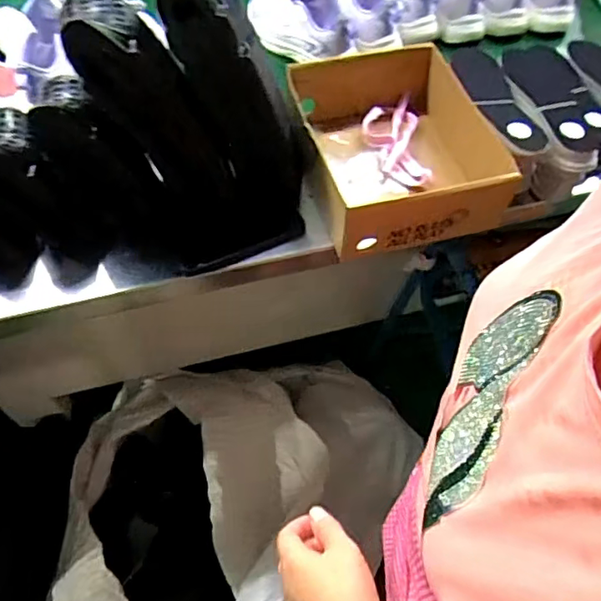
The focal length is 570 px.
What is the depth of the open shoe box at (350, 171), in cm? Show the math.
Edge pixels: (312, 187), (504, 143)
True size ≈ 26.2 cm
Size in pixels = √((504 - 312)² + (187 - 143)²) = 197 px
Distance from the camera = focal length · true size / size in pixels = 570 · 26.2 / 197 = 75.8 cm
